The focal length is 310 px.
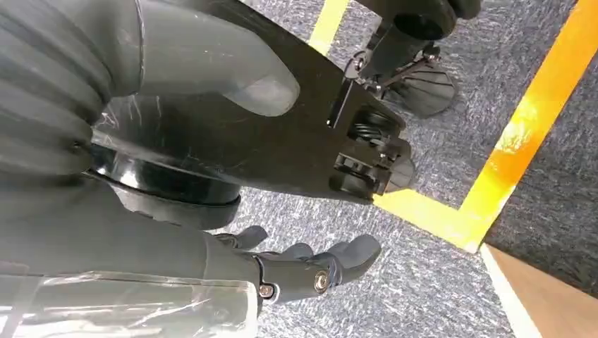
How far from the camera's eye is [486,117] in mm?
717

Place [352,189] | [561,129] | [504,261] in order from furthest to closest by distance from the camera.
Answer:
[561,129]
[504,261]
[352,189]

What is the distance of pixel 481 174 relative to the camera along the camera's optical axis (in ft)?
2.328

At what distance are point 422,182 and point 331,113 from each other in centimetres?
59.1

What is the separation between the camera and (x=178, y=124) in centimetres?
19.0

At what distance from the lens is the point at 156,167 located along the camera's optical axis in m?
0.203

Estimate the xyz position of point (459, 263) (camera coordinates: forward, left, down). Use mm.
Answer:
(720, -380, 220)

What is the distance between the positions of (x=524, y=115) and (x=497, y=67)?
0.129 meters

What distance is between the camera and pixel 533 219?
0.665 m

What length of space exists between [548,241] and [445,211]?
21.1 centimetres

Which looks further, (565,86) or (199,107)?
(565,86)

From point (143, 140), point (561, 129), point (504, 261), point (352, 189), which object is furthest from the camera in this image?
point (561, 129)

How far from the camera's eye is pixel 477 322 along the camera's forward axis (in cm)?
69.9

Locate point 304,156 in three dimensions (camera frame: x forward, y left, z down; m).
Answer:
(0.251, -0.004, -0.012)

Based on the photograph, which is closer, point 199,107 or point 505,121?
point 199,107

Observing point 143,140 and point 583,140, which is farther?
point 583,140

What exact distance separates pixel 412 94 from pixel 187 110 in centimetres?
69.5

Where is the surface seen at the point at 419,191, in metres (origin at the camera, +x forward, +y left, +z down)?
(0.770, -0.303, 0.052)

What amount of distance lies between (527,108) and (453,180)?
0.737 ft

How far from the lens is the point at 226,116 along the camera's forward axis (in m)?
0.203

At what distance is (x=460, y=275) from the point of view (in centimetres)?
71.8

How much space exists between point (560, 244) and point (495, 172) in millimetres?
196

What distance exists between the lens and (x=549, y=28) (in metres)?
0.673
